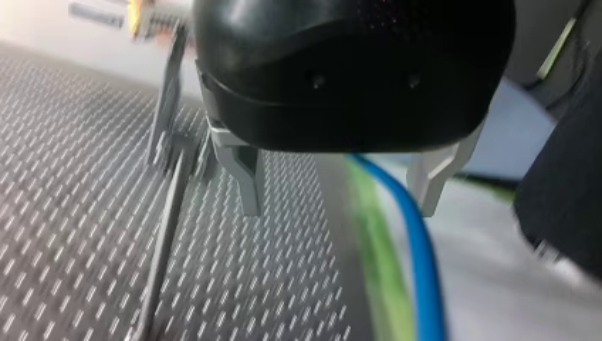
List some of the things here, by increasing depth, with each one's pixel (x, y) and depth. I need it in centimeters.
metal wrench: [169, 149], 20.1 cm
black fabric object: [558, 201], 63.3 cm

